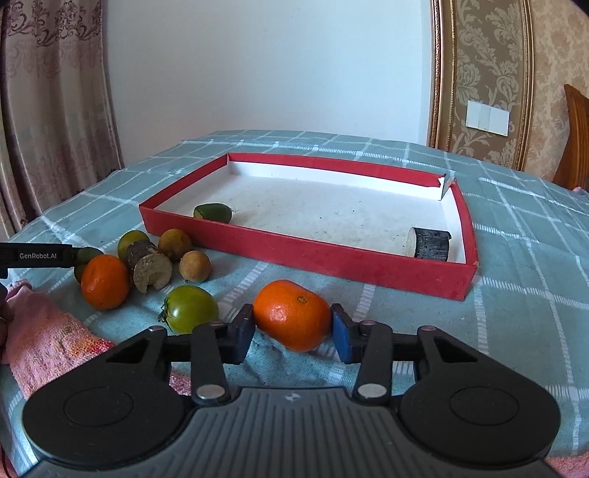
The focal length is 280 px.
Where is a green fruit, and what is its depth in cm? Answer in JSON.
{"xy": [215, 211], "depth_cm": 25.8}
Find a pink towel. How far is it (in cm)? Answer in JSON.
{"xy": [64, 337], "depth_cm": 13.3}
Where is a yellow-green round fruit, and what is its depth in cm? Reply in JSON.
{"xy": [131, 236], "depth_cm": 21.6}
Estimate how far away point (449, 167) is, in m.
0.455
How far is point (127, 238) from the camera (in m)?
0.215
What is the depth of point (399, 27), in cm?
63.3
